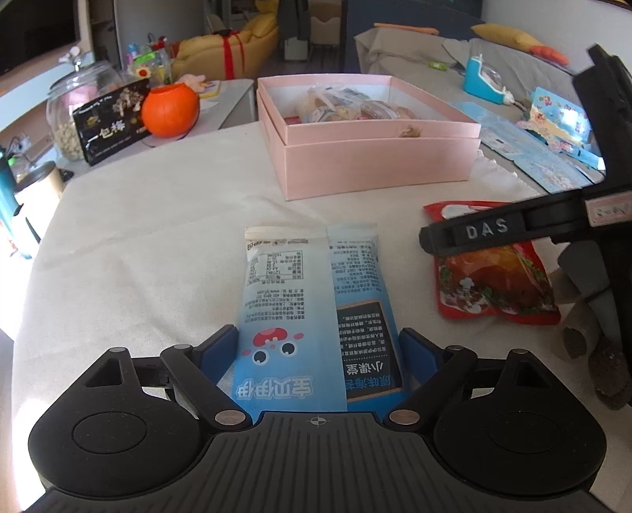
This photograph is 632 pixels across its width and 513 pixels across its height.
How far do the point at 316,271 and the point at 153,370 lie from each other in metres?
0.10

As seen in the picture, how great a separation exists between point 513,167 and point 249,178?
56.0 cm

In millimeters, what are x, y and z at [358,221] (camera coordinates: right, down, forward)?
(32, -30, 222)

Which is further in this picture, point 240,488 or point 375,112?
point 375,112

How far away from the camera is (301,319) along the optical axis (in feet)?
0.47

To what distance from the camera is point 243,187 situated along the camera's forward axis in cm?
25.7

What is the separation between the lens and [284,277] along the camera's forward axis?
16.3 cm

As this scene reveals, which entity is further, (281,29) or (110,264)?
(281,29)

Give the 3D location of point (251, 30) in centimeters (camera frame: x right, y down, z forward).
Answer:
(-43.7, -154.2, 149.4)

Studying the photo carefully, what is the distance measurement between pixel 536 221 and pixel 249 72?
2.01m

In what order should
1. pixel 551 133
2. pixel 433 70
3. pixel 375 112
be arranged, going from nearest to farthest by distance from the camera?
pixel 375 112
pixel 551 133
pixel 433 70

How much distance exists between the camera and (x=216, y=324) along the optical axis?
16.0 cm

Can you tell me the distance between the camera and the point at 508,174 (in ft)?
0.97

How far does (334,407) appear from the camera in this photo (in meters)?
0.12

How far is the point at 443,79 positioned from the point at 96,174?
131.4cm

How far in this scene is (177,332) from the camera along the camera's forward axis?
0.15 metres

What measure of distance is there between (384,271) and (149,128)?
2.262 feet

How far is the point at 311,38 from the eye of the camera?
2494mm

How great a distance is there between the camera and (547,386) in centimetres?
6.1

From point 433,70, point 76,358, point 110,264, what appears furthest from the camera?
point 433,70

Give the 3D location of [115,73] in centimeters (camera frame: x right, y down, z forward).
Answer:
(-54.7, -51.0, 54.2)

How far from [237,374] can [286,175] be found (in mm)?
155

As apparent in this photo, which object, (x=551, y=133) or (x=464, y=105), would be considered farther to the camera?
(x=464, y=105)
